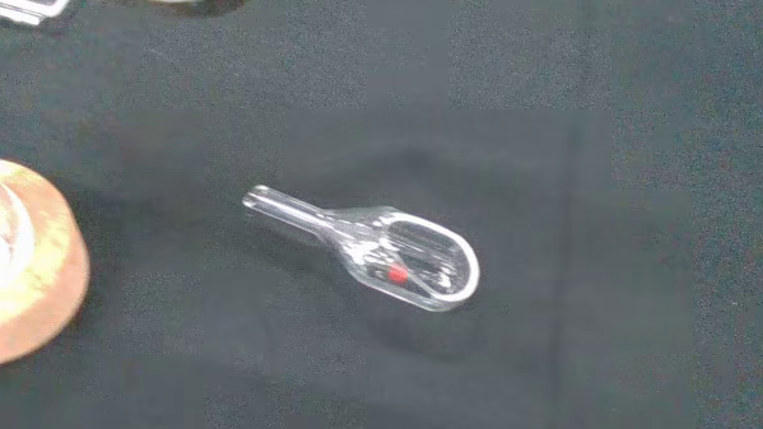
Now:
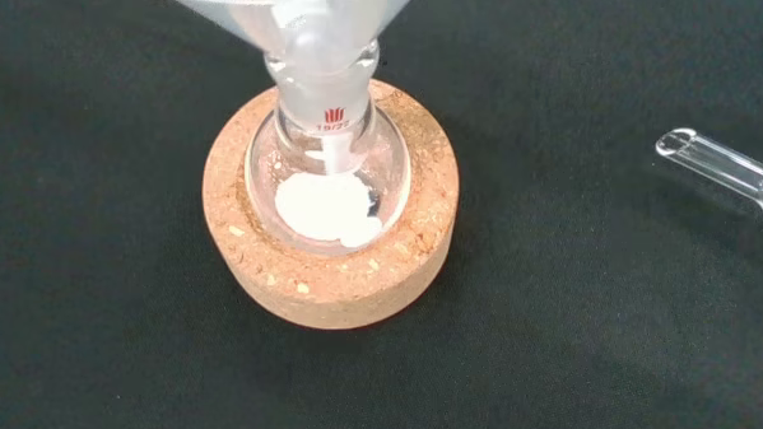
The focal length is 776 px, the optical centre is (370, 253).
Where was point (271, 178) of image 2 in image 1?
out of view
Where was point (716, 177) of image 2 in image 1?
[285, 219]
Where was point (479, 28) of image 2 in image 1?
[116, 121]
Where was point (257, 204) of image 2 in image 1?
out of view
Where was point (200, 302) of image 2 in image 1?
out of view
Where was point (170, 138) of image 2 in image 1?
out of view
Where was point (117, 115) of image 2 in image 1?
out of view
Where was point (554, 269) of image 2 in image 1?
[171, 299]
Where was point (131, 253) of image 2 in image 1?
out of view
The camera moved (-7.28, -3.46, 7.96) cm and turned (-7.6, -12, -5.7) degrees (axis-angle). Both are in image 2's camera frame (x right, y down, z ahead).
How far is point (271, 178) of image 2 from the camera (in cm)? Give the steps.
In image 1: out of view, so can't triangulate
Estimated depth ≈ 22.4 cm
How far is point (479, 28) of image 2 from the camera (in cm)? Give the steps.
In image 1: (116, 121)
Lens distortion: small
With the camera's turn undone = (116, 121) rotated by (7.6, 12, 5.7) degrees = (300, 3)
Parallax in x = 300 - 479 = -179 px
Pixels from centre = 300 - 370 = -70 px
Depth = (focal length * move right - pixels from centre * move ahead) / parallax = (776 * (-7.28) - (-70) * 7.96) / (-179) = (-5649.28 - (-557.2)) / (-179) = -5092.08 / (-179) = 28.4 cm
